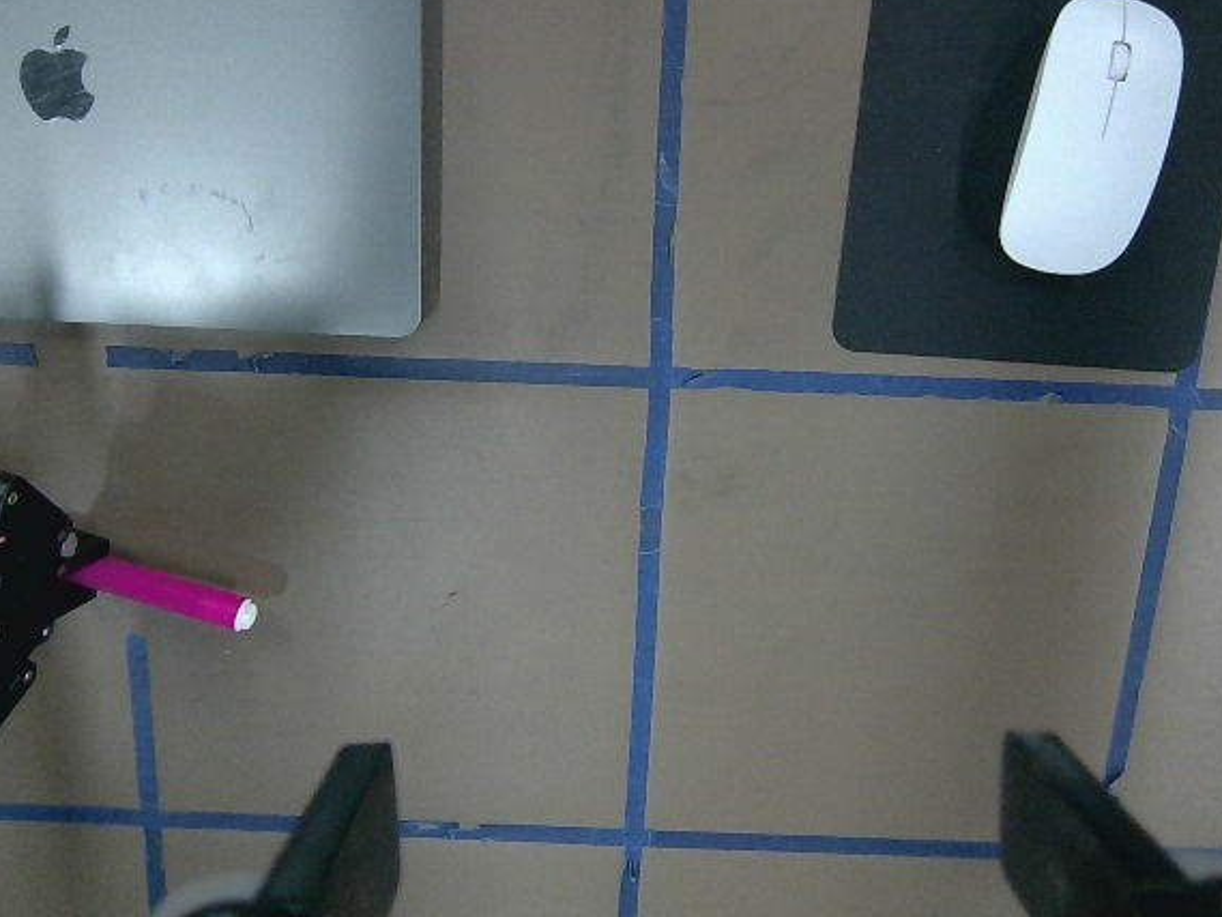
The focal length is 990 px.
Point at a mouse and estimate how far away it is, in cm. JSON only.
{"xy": [1089, 132], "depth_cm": 40.2}
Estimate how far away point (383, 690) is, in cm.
48.7
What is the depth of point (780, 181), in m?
0.430
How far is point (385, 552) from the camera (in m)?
0.470
